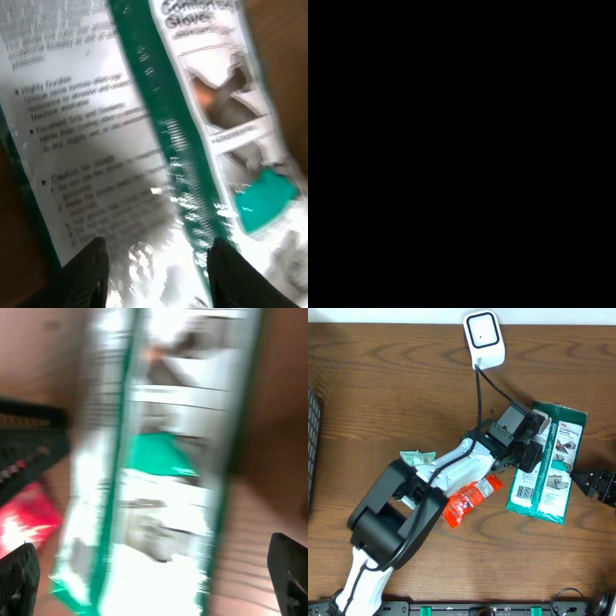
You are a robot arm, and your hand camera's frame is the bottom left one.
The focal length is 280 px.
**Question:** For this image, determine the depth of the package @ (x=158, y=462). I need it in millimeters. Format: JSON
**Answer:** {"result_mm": 144}

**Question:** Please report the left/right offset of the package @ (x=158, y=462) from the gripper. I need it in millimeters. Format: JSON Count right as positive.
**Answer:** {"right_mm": 6}

